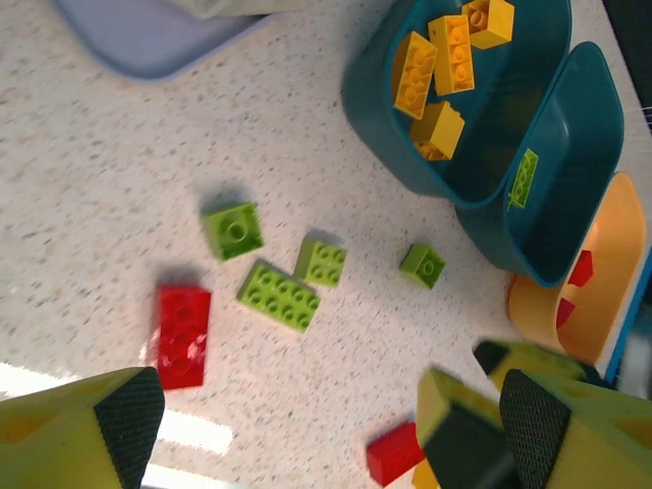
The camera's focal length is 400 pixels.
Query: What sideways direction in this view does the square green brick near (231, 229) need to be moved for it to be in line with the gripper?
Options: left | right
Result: right
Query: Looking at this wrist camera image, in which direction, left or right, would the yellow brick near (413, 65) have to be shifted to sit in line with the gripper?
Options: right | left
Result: left
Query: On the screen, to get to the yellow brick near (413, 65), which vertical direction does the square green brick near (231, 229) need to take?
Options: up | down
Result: up
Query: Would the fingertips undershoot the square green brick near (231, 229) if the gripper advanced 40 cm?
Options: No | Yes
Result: No
